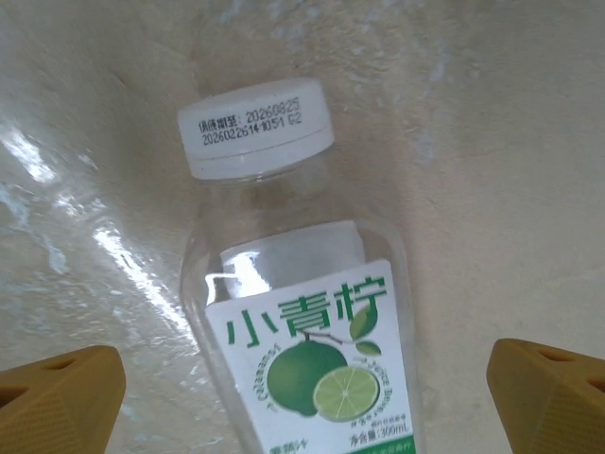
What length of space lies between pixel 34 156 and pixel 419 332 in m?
0.166

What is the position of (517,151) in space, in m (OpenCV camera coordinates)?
(0.086, -0.029, 0.144)

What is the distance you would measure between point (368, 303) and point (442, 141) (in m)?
0.071

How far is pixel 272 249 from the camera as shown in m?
0.098

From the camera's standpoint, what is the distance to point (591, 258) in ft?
0.563

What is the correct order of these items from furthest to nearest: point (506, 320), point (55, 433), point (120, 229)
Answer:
point (506, 320) → point (120, 229) → point (55, 433)

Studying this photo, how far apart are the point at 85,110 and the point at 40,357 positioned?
9.8 centimetres

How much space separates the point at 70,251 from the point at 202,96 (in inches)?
2.81

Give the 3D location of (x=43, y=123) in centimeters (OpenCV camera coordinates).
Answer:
(-7.9, -3.1, 11.2)

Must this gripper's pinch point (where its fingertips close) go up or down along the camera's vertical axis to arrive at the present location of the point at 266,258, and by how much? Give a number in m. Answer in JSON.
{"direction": "up", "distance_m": 0.025}

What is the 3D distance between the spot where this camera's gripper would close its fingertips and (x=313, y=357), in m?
0.018

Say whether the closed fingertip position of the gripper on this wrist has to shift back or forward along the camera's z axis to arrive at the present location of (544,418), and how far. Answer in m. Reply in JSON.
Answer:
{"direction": "back", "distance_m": 0.020}

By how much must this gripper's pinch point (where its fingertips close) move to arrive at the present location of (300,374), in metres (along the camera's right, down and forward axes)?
(0.000, 0.011, 0.019)

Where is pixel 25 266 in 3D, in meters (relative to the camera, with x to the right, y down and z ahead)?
(-0.096, 0.015, 0.128)

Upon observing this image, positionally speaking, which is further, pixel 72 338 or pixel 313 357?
pixel 72 338

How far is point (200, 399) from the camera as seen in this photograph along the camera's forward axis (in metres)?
0.163

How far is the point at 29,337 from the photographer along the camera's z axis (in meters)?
0.138

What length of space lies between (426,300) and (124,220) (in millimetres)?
128

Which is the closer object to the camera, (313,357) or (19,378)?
(19,378)

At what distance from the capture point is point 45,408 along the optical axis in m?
0.068

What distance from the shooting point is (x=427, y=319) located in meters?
0.168

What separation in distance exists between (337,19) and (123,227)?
0.099 metres

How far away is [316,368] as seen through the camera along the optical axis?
4.43 inches

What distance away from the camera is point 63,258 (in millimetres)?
129

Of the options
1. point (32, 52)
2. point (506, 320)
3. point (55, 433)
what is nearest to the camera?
point (55, 433)

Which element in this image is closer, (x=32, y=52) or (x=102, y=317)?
(x=32, y=52)

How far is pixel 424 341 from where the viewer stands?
0.173 metres
